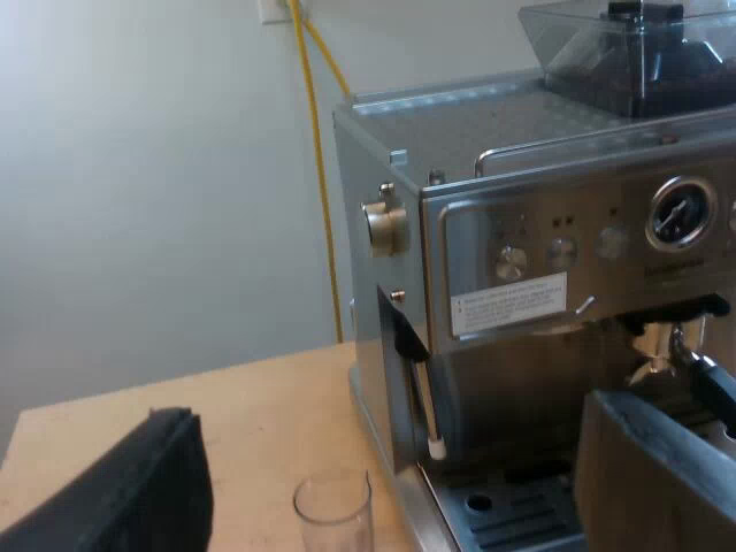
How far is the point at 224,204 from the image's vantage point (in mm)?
1210

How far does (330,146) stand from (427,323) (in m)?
0.888

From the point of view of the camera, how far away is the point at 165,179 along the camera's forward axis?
45.98 inches

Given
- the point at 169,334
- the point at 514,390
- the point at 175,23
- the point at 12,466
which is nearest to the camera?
the point at 514,390

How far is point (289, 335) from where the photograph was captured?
1.337m

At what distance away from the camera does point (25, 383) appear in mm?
1224

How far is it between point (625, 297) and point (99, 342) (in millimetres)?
1044

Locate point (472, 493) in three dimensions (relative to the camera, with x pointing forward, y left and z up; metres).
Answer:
(0.528, -0.071, -0.151)

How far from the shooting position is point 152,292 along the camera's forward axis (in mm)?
1229

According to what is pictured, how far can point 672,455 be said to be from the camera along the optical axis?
0.299ft

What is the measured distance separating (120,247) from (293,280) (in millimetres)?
305

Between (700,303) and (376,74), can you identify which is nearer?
(700,303)

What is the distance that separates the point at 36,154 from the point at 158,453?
1.144 metres

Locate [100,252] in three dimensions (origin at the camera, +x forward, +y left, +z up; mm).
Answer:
(1178, 464, 69)

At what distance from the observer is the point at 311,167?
123.3 cm

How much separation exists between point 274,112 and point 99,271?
15.80 inches

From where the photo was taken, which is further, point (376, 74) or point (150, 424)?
point (376, 74)

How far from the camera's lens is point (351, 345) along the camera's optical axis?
33.09 inches

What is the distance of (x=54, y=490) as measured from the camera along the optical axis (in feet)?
2.164

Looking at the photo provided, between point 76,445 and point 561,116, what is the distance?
1.865ft

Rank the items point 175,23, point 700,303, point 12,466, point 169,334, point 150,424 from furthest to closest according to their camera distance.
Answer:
1. point 169,334
2. point 175,23
3. point 12,466
4. point 700,303
5. point 150,424

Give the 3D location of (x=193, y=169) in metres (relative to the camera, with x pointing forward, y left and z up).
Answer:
(1.175, 0.308, 0.208)

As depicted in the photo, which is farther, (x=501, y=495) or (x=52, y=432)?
(x=52, y=432)
